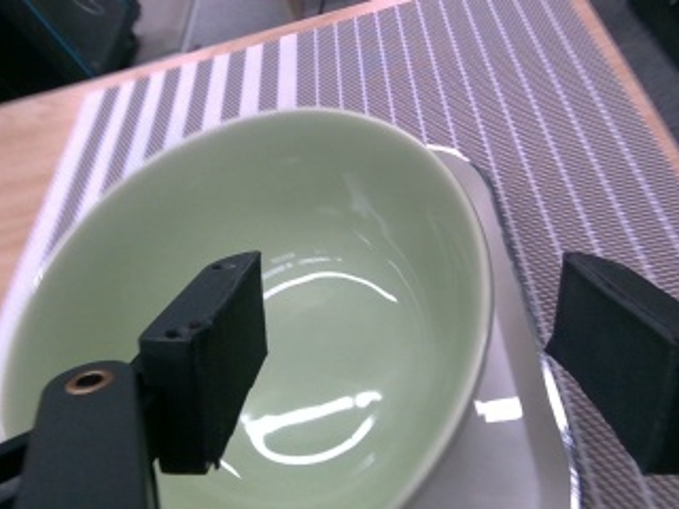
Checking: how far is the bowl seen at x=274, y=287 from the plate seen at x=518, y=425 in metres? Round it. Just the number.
0.10

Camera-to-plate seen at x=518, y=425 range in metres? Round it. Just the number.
0.14

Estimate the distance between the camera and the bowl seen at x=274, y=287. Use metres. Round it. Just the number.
0.19

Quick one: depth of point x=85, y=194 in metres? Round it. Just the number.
0.26

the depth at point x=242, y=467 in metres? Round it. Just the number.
0.16

